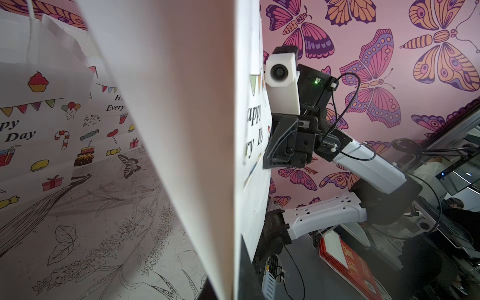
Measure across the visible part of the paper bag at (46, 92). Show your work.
True size ≈ 29.4 cm
Edge pixels: (46, 28), (46, 195)
Size in the image = 195 - 28 = 167 px
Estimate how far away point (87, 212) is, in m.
0.362
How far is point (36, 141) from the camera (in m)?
0.263
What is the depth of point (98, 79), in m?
0.328
